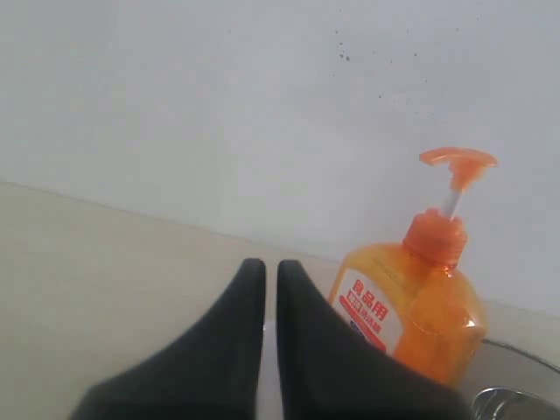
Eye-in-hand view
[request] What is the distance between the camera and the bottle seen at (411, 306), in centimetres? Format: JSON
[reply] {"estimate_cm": 26.3}
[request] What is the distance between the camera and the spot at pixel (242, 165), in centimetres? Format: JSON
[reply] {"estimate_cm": 66.5}
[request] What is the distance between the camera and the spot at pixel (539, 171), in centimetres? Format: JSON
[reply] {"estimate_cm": 63.1}
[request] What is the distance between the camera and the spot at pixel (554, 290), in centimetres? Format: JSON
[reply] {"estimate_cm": 70.7}
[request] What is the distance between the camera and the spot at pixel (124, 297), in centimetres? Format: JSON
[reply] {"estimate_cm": 52.0}
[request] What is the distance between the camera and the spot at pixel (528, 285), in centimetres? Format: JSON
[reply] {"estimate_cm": 70.8}
